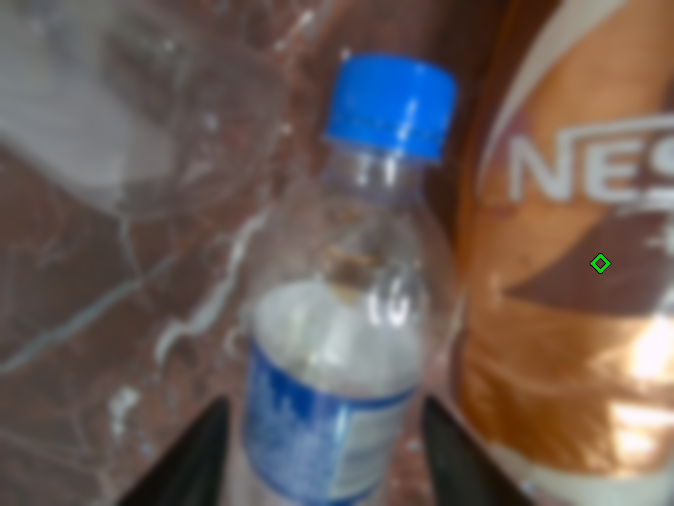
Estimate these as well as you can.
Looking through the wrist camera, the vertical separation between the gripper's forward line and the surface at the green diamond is 0.063 meters up.
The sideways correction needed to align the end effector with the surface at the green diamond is 0.050 meters right.
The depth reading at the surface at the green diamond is 0.051 meters.
